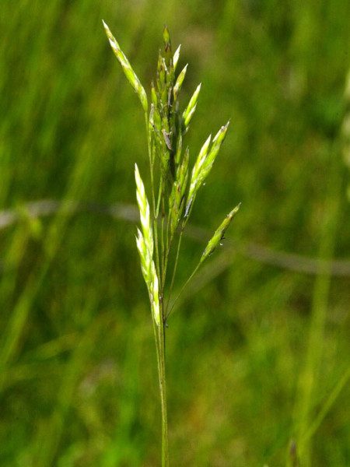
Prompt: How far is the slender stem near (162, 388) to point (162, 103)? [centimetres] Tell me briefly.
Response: Looks like 5 cm.

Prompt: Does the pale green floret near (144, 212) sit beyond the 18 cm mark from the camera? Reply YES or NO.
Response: NO

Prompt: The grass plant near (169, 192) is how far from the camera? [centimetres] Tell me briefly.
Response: The depth is 14 cm.

